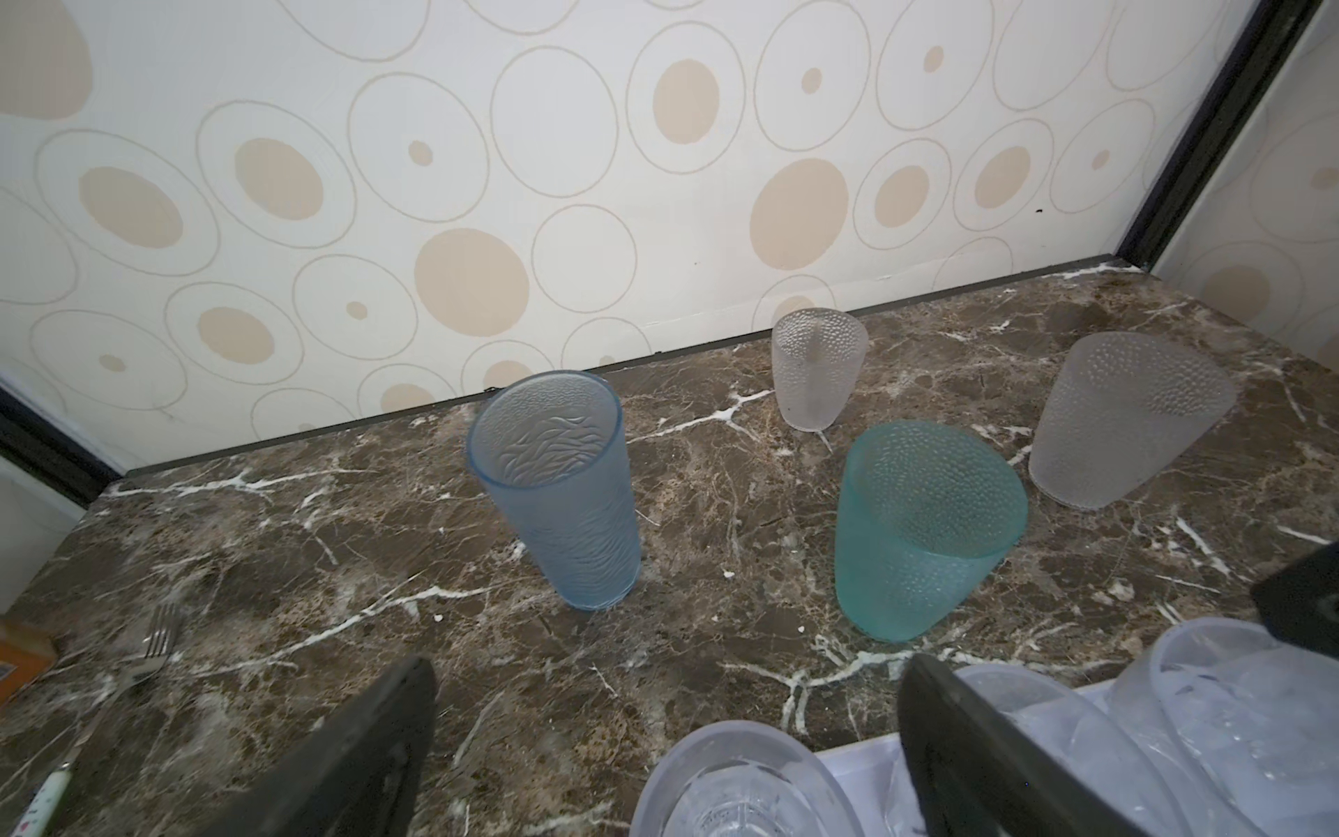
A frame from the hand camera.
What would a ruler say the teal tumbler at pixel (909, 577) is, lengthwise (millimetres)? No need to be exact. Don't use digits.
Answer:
one hundred fourteen millimetres
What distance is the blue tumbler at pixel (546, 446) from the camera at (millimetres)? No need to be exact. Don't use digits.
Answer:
two hundred ninety-two millimetres
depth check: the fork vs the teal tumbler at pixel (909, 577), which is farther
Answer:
the fork
